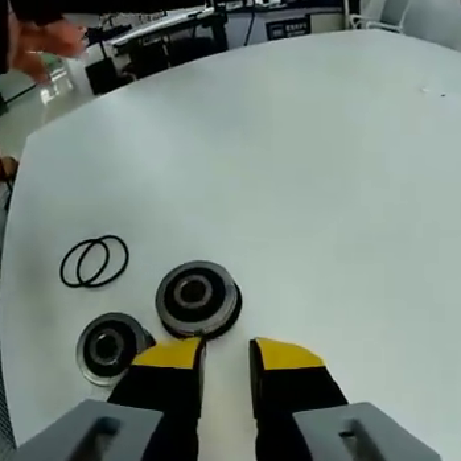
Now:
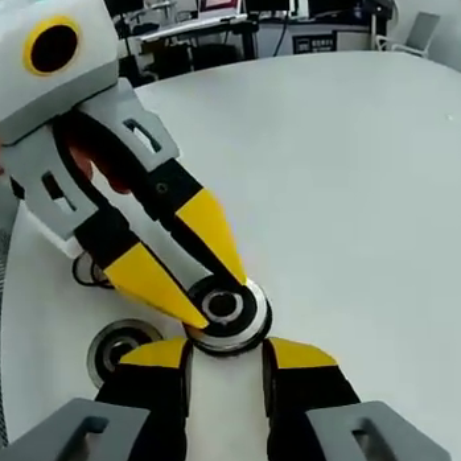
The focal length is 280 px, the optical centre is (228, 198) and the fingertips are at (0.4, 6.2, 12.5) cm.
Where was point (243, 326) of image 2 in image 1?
[212, 310]
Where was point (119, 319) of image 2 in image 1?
[103, 313]
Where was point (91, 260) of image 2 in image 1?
[76, 262]
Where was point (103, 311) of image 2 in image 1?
[89, 308]
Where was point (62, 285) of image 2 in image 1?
[51, 288]
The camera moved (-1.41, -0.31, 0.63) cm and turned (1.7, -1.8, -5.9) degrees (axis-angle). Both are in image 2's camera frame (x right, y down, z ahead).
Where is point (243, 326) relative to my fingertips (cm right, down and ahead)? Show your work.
Match in image 1: (212, 310)
Lens distortion: too large to triangulate
Depth by eye: about 11.7 cm
Right of the camera: about 0.7 cm
Down from the camera: about 5.7 cm
Offset = (right, down, depth) - fingertips = (0.7, 5.7, 11.7) - (0.4, 6.2, 12.5) = (0.3, -0.5, -0.8) cm
Would closing now pinch that exact spot? yes
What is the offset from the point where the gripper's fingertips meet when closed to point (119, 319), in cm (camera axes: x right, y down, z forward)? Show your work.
Match in image 1: (103, 313)
Lens distortion: too large to triangulate
Depth by eye: about 14.1 cm
Right of the camera: about -6.2 cm
Down from the camera: about 6.9 cm
Offset = (right, down, depth) - fingertips = (-6.2, 6.9, 14.1) - (0.4, 6.2, 12.5) = (-6.6, 0.7, 1.6) cm
Would closing now pinch that exact spot? no
